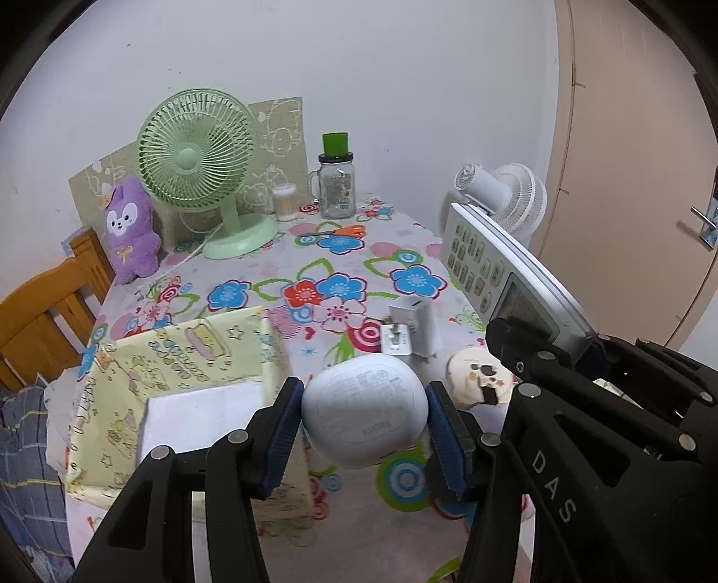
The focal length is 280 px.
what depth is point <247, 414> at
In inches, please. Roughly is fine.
9 in
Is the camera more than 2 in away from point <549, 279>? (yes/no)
yes
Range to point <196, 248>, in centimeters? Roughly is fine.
49 cm
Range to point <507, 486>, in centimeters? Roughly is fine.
5 cm
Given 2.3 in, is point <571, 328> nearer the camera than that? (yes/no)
no
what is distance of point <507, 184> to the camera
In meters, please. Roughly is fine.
0.68 m
